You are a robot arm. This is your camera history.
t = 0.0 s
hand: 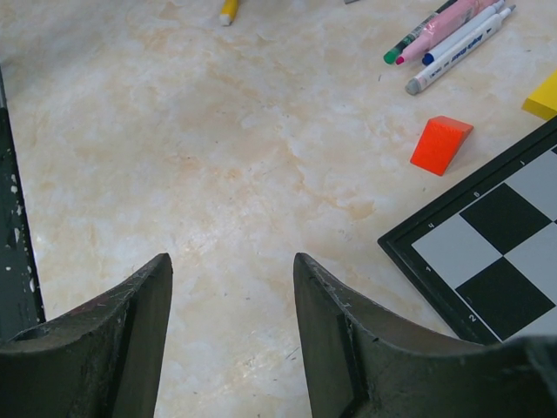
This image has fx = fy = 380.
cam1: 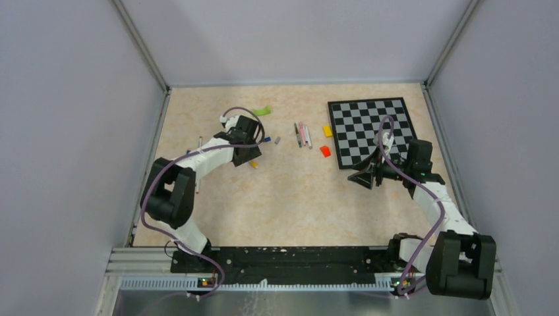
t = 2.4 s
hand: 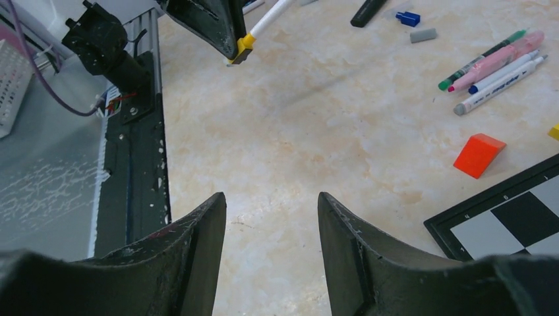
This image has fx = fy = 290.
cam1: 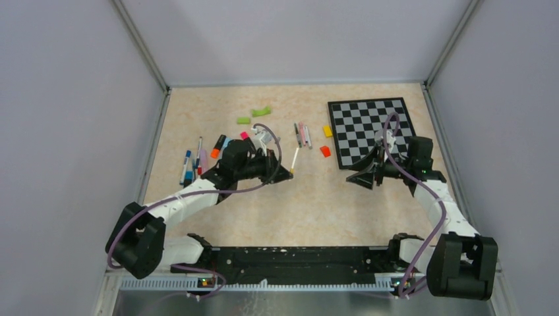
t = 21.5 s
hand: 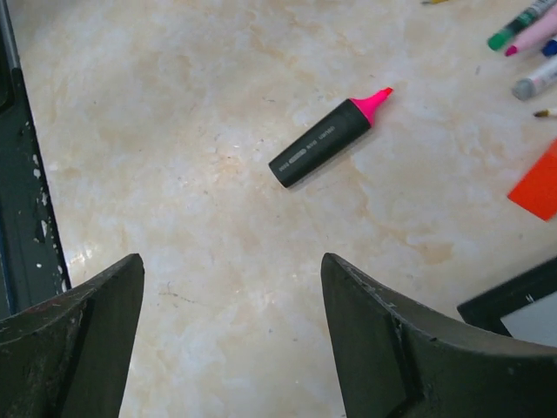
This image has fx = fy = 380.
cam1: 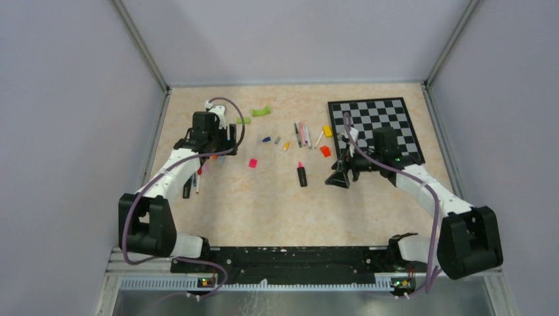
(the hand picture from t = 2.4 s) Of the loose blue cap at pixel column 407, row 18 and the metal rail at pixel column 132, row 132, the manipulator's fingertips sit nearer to the loose blue cap.
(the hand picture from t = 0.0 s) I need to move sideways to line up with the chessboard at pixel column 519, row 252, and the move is 16.7 centimeters right.
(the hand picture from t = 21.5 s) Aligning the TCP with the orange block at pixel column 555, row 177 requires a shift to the right.
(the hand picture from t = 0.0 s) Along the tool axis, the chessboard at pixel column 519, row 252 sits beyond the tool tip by 4.2 centimeters.
